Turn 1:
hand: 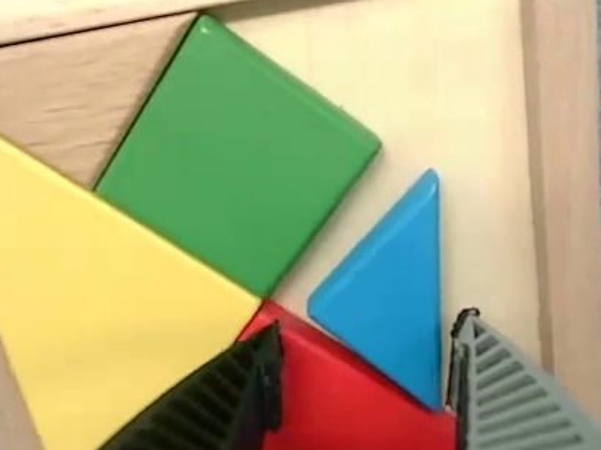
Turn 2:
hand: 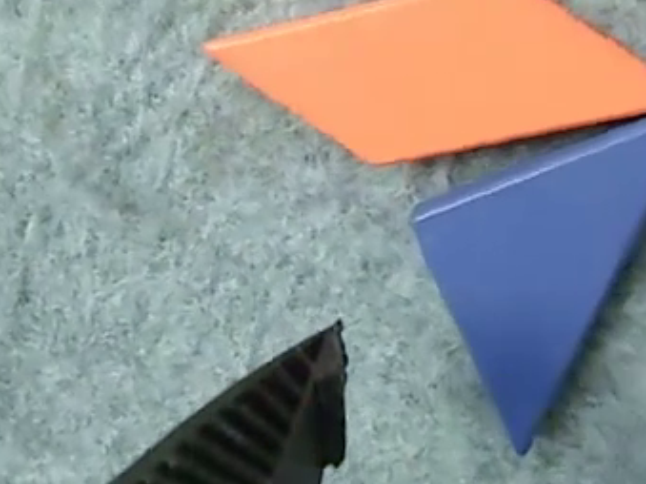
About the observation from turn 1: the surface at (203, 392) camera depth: 0.10 m
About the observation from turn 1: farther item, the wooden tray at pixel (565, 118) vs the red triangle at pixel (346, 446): the red triangle
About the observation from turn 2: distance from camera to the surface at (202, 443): 0.10 m
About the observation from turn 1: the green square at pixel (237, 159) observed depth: 0.11 m
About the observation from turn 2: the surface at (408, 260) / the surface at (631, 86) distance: 0.05 m
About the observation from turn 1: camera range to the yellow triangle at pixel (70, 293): 0.12 m
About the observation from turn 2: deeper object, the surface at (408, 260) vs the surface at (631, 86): the surface at (408, 260)
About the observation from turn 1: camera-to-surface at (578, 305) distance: 0.12 m
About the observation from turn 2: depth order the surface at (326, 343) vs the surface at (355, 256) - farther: the surface at (355, 256)
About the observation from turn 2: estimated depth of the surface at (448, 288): 0.14 m
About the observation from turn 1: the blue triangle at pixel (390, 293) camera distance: 0.11 m
